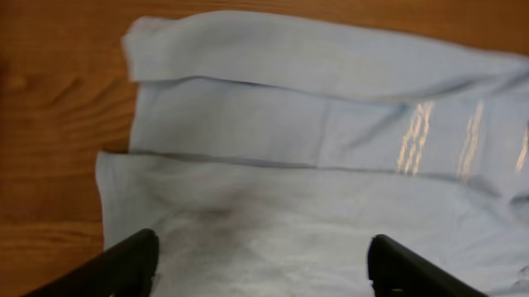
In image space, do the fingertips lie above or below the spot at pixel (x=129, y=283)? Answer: above
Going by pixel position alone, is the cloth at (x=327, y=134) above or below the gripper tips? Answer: above
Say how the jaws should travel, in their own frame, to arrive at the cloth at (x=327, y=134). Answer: 2.3 in right; 0.9 in down; 6.1 in forward
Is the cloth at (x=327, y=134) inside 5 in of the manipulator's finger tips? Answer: no
